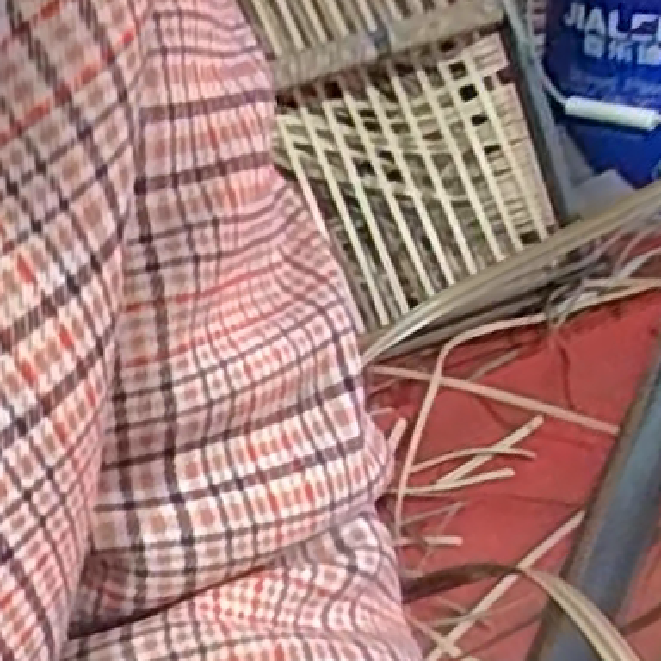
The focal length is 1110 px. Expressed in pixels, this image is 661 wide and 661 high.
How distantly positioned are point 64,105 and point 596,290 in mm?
1174

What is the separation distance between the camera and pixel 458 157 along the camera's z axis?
1.24 m

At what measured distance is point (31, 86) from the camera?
5.82 inches

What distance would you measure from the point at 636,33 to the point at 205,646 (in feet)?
4.11

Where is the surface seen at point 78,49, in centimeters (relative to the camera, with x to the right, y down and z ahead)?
(-3.4, -3.7, 15.1)

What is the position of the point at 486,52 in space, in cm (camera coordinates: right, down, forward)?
(15.2, -27.9, 124.6)

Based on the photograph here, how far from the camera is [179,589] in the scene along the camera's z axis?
0.638 feet

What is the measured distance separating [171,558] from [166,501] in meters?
0.01

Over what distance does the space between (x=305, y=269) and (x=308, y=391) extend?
0.03 m

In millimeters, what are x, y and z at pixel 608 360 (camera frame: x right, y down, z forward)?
(280, 36, 1214)

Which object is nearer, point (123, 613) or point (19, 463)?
point (19, 463)

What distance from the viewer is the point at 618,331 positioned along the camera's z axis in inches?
48.12

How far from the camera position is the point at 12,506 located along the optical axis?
0.15 m

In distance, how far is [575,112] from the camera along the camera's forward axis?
147.7 cm

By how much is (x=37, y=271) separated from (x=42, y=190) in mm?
11

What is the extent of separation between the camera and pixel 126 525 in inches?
7.52

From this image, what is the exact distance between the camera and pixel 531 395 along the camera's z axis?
118.1cm

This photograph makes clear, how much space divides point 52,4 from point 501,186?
3.628 feet

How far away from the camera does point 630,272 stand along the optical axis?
1259mm
